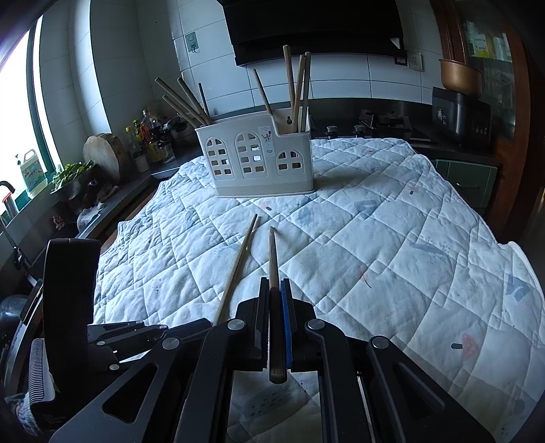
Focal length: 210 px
Relative to the camera, pixel (353, 288) sits at a depth of 19.9 cm.
Between pixel (405, 289) and pixel (255, 173), the lens is nearest to pixel (405, 289).
Out of pixel (200, 234) and pixel (312, 329), closest to the camera is pixel (312, 329).
Pixel (405, 289) lies at a distance from pixel (430, 226) of about 12.5 cm.
Seen from the camera, pixel (163, 109) lies at a depth of 106.4 cm.
From the viewpoint of this photo, pixel (430, 226) is 23.8 cm away.
The vector from pixel (312, 329) to pixel (353, 288) has a length of 14.0 cm.
